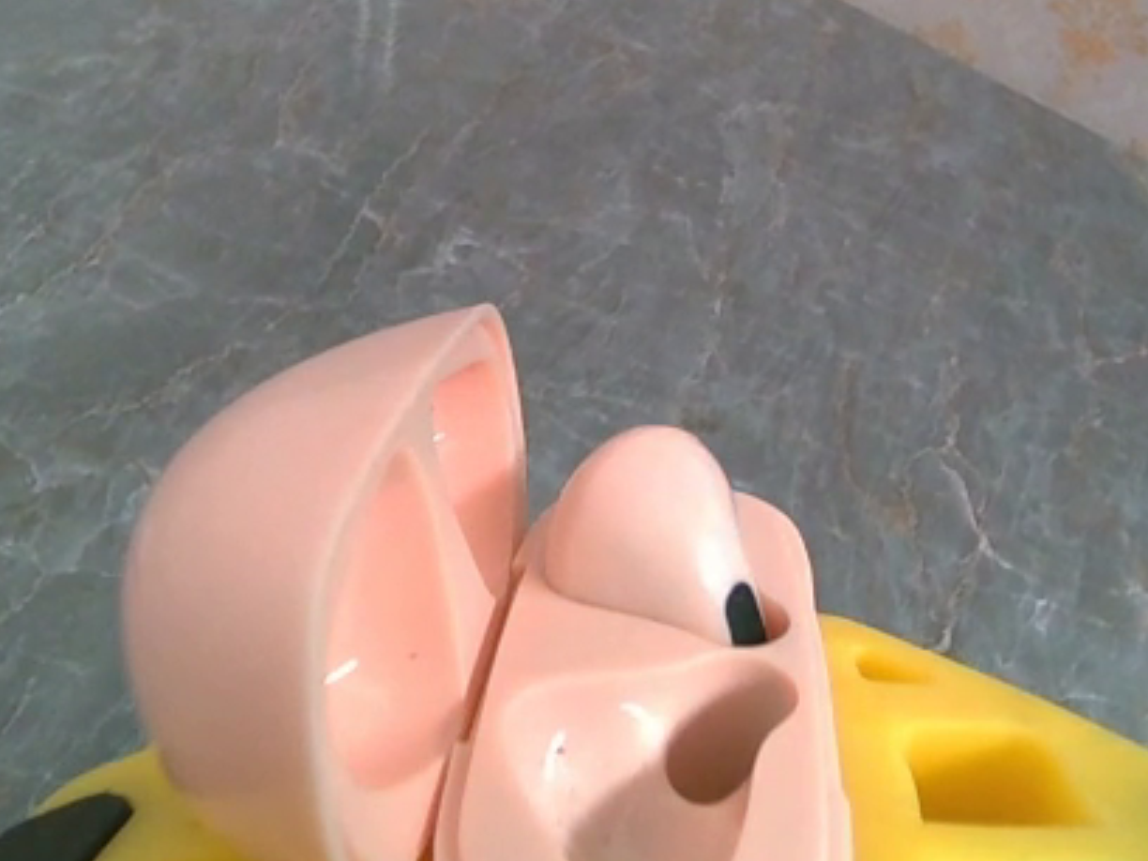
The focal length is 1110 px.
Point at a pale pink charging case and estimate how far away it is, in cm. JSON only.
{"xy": [370, 682], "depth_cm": 6.0}
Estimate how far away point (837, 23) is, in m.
0.603
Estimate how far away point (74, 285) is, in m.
0.308
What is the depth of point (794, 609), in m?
0.074
